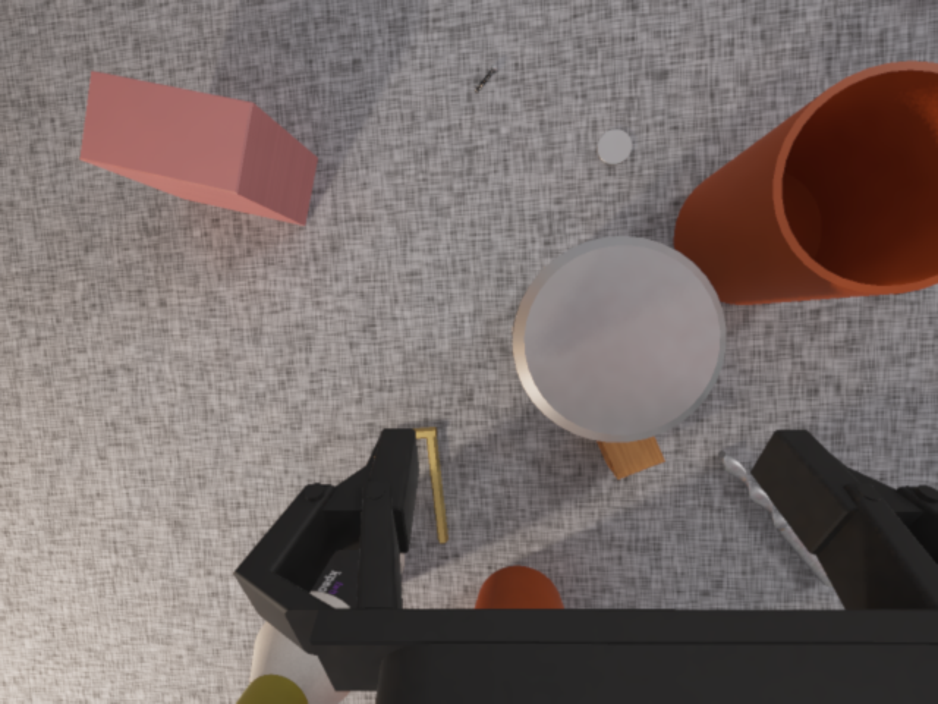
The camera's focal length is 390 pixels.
Is the hex key still farther away than 20 cm along the line the tool tip is pointing? Reply YES or NO. NO
Is the drill bit found on the right side of the jaws from the camera's view? Reply YES or NO. YES
how much further does the gripper need to advance to be level with the drill bit
Use cm. Just the number. 5.5
Lateral offset, tool tip to the block at (630,456), in cm? 5.3 to the right
How far ahead along the tool axis is the box at (198,147) from the TCP, in cm? Just the number. 13.2
Could you tell me how far to the left or right pixel (525,15) is from the fingers, in cm? 0.4 to the left
Should the jaws be shifted right to match up with the hex key? Reply YES or NO. NO
